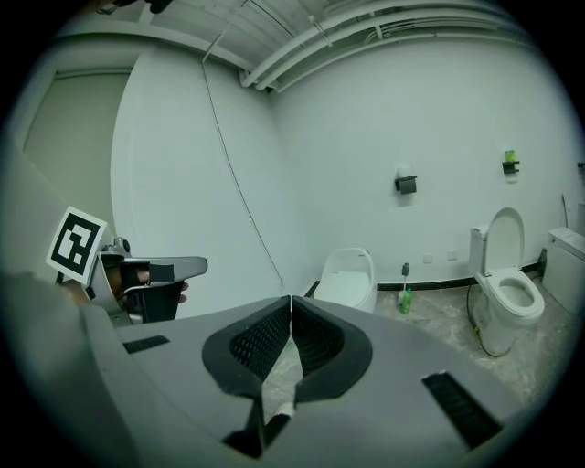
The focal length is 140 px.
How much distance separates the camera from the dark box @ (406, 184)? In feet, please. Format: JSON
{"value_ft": 2.9}
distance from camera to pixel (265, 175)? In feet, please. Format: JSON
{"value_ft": 4.0}
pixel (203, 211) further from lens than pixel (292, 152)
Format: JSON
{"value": false}
